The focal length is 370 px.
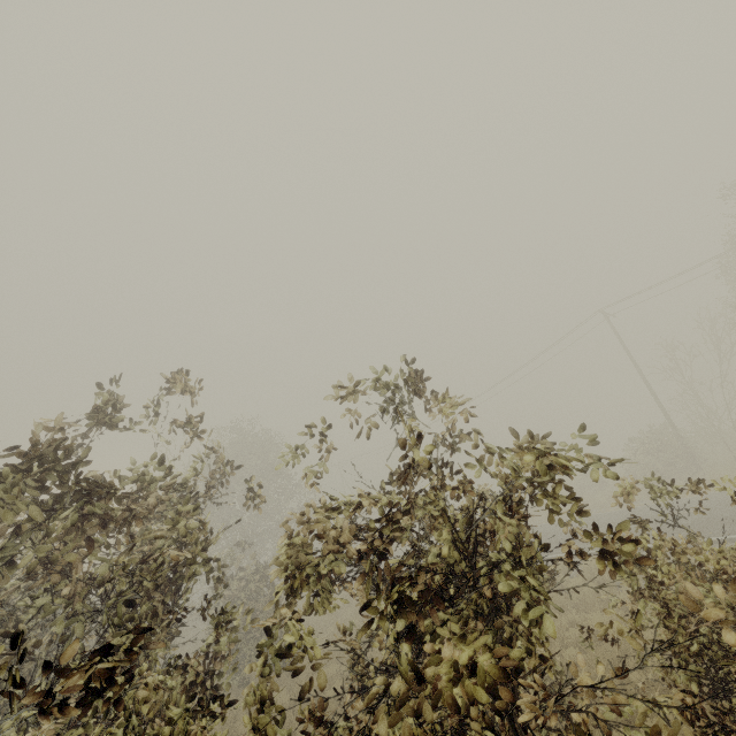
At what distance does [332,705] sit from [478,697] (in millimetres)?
10325

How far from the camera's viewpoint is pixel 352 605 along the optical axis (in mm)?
20797

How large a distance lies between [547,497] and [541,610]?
2.75 ft

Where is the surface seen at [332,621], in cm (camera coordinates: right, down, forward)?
(-169, 1222, 1773)

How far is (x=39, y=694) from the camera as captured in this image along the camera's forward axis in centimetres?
126

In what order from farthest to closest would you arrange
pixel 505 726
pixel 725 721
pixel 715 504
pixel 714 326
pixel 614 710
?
pixel 714 326
pixel 715 504
pixel 725 721
pixel 505 726
pixel 614 710

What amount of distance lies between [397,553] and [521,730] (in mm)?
34004

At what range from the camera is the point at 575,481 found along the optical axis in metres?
30.5

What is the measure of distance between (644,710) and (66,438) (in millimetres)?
5500

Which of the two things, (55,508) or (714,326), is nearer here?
(55,508)

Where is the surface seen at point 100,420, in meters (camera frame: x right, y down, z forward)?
(-3.65, 0.71, 5.02)

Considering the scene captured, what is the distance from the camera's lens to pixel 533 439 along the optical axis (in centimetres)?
298

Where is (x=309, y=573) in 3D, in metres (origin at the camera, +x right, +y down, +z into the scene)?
(-0.52, 1.83, 3.29)

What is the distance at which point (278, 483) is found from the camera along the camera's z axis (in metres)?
27.3

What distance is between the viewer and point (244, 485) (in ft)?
94.2

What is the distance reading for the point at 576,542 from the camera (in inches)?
676

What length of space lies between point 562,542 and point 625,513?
4276 mm

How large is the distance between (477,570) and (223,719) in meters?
2.29

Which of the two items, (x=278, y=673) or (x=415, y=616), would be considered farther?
(x=278, y=673)

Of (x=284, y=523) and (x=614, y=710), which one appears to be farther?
(x=284, y=523)

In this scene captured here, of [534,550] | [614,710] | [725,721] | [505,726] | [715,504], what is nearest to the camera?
[614,710]

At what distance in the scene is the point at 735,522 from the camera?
1283 cm
